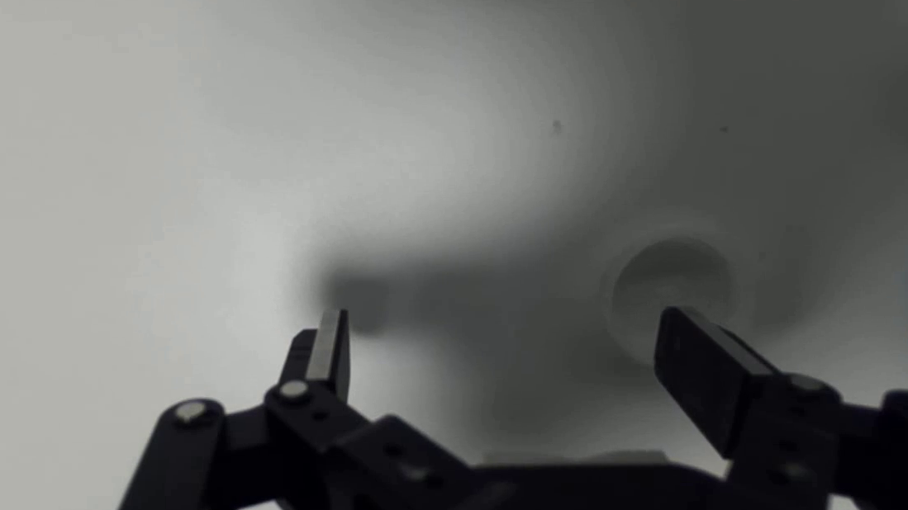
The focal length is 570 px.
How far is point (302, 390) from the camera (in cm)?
11.1
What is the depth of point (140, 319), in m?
0.181
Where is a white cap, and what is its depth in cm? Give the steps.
Position in the image: (674, 276)
Edge pixels: (604, 310), (745, 258)
Size in pixels = sqrt((745 - 604)**2 + (310 - 258)**2) = 150 px
True size ~ 4.2 cm
Depth = focal length * true size / size in pixels = 570 * 4.2 / 150 = 16.0 cm
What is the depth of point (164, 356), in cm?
18.4
